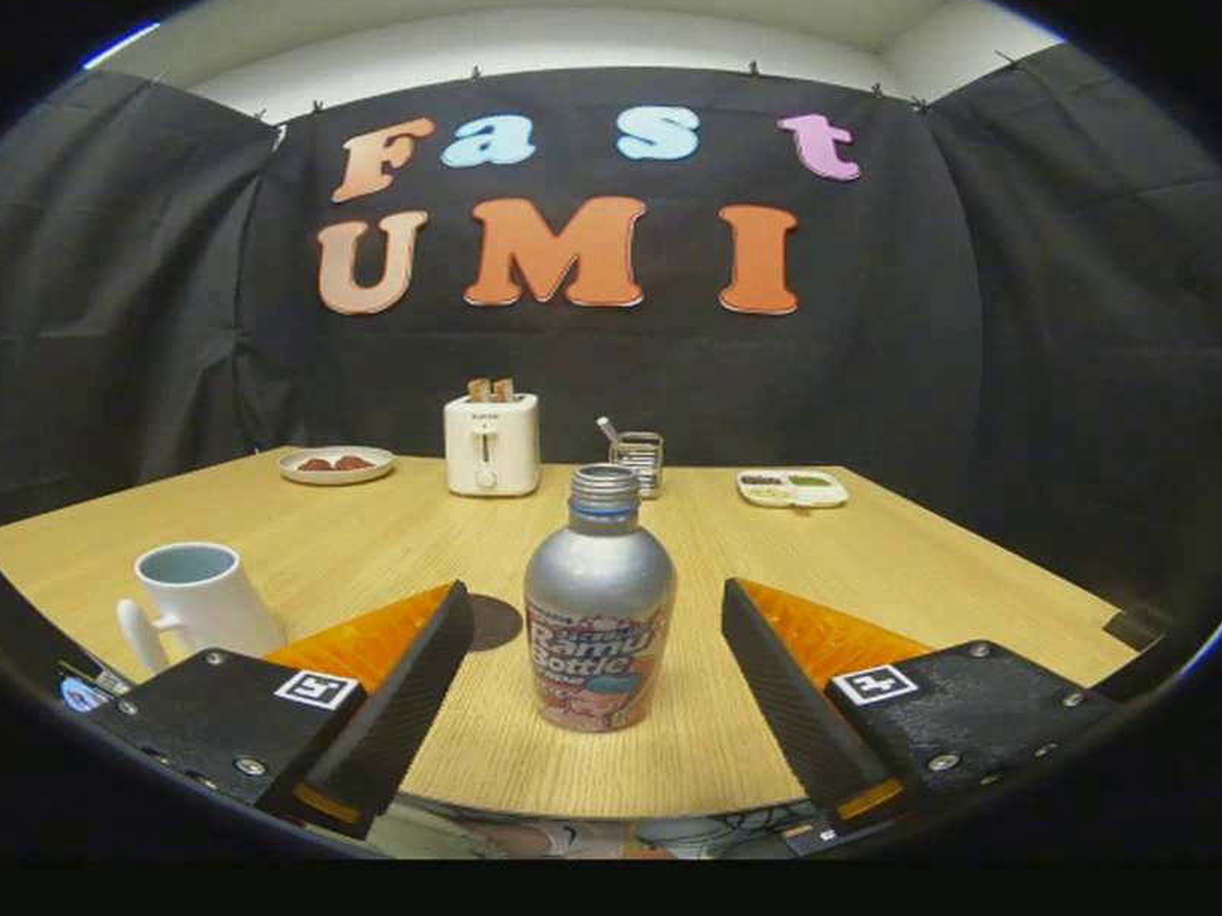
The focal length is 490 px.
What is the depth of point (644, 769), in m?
0.172
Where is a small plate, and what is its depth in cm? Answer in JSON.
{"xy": [336, 463], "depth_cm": 73.1}
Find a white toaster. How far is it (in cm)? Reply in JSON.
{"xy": [491, 442], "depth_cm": 61.9}
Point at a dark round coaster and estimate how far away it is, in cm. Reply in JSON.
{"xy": [494, 622], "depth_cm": 32.1}
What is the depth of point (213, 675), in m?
0.062
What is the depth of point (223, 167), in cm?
74.5
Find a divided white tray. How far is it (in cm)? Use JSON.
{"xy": [793, 488], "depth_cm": 60.6}
